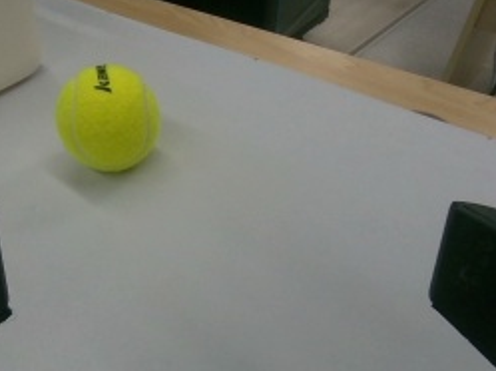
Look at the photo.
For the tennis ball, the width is 6.2cm.
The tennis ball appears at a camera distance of 25.1cm.
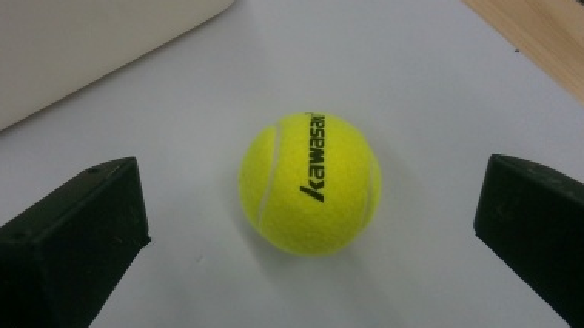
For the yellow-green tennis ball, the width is 6.2cm.
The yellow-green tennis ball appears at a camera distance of 13.2cm.
